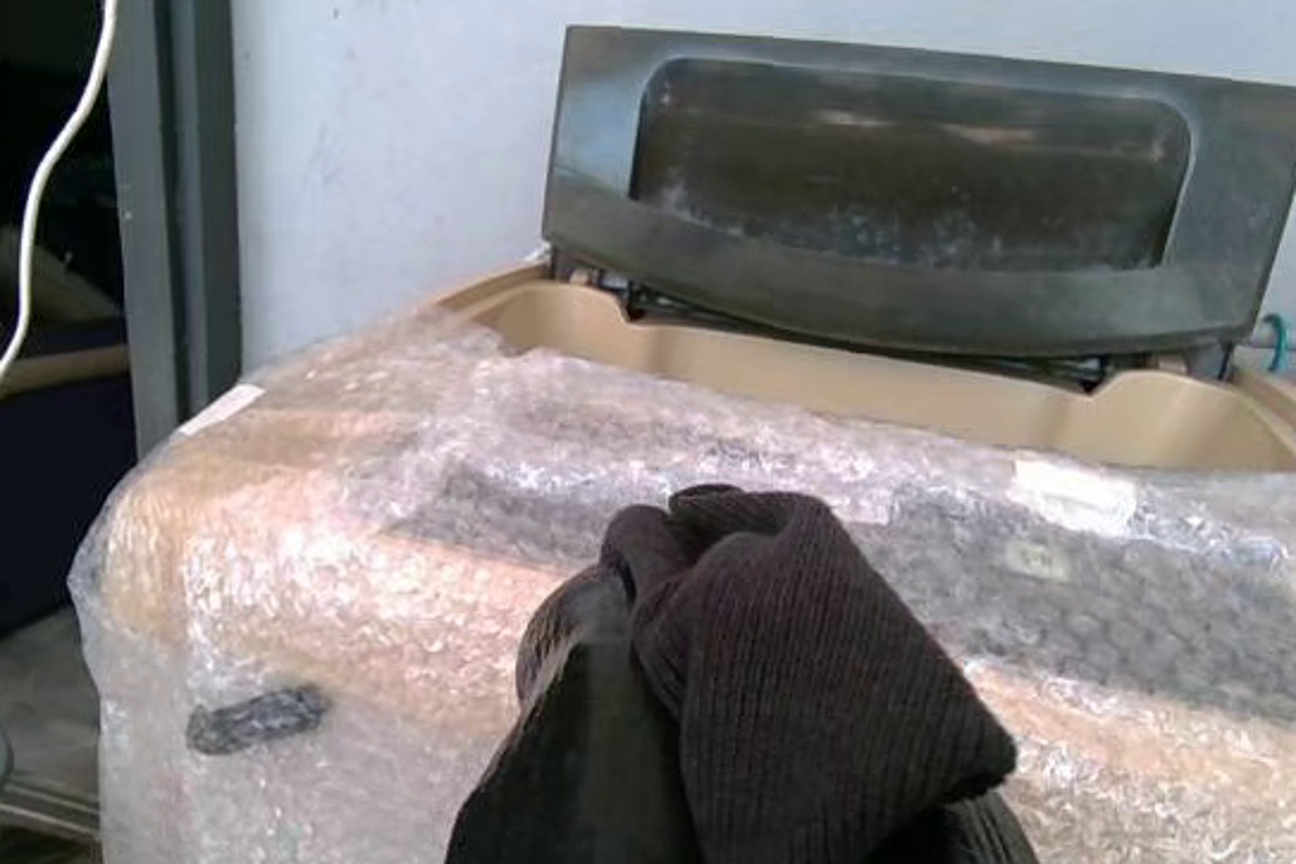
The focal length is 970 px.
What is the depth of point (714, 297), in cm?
61.6
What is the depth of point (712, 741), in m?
0.06
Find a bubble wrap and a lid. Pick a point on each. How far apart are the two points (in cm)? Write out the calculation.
Bubble wrap: at (347, 545), depth ≈ 31.0 cm
Lid: at (836, 192), depth ≈ 57.9 cm
Offset across the image ≈ 29.9 cm
Depth offset = 57.9 - 31.0 = 26.9 cm
Distance = √(offset across the image² + depth offset²) = √(29.9² + 26.9²) = 40.2 cm
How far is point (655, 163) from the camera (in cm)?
60.9
